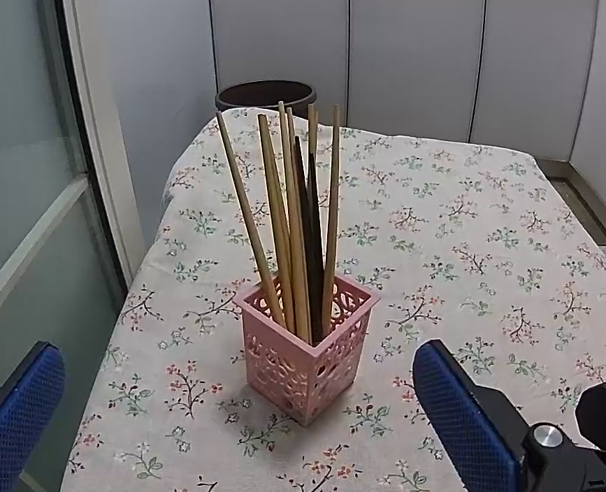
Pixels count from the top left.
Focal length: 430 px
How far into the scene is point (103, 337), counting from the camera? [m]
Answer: Approximately 0.451 meters.
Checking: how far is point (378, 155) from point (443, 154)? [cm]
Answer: Approximately 12.2 centimeters.
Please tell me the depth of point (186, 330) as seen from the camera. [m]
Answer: Approximately 0.405 meters.
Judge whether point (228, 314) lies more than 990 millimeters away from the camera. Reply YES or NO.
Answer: NO.
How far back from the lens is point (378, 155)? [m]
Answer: Approximately 0.705 meters.
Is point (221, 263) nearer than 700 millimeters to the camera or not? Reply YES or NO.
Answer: YES.
